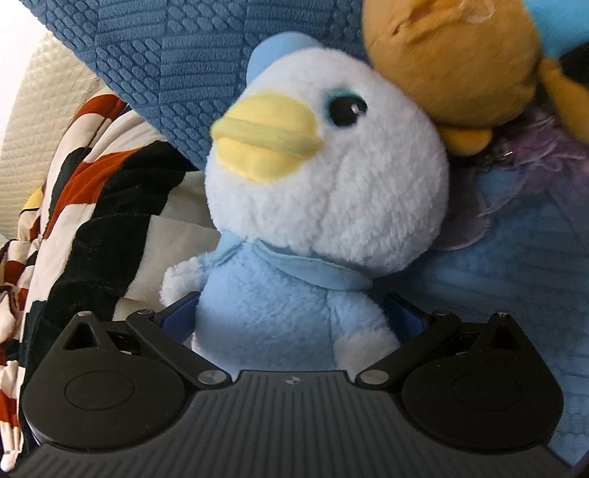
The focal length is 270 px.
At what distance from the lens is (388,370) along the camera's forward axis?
0.223 feet

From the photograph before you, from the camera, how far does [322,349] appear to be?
10.7cm

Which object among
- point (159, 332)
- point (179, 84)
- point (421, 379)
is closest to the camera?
point (421, 379)

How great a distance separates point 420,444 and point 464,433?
1.1cm

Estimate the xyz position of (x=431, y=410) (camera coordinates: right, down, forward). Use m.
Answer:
(0.031, 0.037, 0.050)

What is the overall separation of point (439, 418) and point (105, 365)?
8.7 centimetres

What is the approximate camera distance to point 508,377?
0.054 m

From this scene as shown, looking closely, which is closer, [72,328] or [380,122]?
[72,328]

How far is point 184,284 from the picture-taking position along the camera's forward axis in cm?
13.1

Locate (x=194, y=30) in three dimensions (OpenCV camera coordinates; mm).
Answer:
(-78, -167, 149)

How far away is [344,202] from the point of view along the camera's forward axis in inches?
4.20

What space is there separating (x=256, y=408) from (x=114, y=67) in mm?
272

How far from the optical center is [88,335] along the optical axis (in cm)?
7.6

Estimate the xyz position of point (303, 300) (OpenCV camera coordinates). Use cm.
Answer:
(0.2, 2.1, 11.3)

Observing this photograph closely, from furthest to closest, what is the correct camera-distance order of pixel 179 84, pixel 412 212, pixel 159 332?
pixel 179 84 → pixel 412 212 → pixel 159 332

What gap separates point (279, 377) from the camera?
0.066 metres

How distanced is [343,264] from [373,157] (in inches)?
1.81

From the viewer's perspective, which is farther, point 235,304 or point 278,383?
point 235,304

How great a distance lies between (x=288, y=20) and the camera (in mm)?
147

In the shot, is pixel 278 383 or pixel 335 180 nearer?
pixel 278 383

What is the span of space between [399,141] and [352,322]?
7.8cm

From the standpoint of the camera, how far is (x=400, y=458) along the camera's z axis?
3.9 centimetres

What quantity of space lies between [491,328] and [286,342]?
0.080 meters
